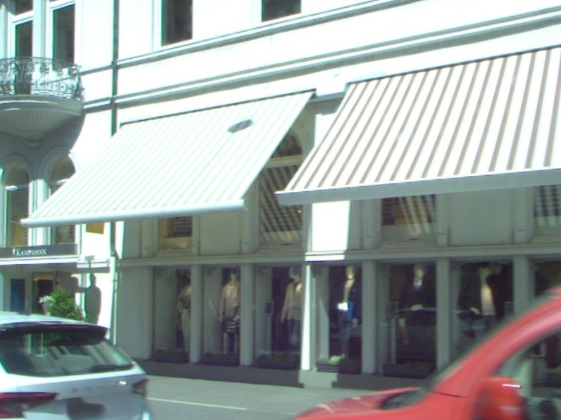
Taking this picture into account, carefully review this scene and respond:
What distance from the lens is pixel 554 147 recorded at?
737 centimetres

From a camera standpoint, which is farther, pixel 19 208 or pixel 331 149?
pixel 19 208

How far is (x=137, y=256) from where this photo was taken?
12.9 m

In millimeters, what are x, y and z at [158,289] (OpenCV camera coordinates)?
(-2538, 1596, 13008)

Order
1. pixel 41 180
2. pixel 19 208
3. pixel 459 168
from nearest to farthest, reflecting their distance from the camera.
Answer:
pixel 459 168 < pixel 41 180 < pixel 19 208

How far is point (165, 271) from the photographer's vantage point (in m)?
13.2

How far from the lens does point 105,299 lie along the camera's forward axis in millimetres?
13190

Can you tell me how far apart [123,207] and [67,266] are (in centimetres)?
552

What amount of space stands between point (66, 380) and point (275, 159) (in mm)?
8046

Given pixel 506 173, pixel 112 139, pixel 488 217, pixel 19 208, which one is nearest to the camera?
pixel 506 173

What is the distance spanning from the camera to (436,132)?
865cm

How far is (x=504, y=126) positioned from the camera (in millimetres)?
8175

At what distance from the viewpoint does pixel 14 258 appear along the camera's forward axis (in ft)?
47.6

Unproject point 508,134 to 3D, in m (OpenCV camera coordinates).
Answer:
(2.80, -0.87, 7.97)

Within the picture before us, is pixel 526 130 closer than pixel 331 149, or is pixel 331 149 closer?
pixel 526 130

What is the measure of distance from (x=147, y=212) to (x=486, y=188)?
16.2ft

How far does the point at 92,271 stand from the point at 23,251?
208 centimetres

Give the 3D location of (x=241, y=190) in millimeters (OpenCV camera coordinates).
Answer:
(-558, -254, 9136)

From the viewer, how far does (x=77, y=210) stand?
10496 mm

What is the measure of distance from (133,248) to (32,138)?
3.79m

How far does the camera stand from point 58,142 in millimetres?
14273

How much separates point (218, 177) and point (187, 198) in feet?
2.01

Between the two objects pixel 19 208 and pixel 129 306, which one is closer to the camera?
pixel 129 306
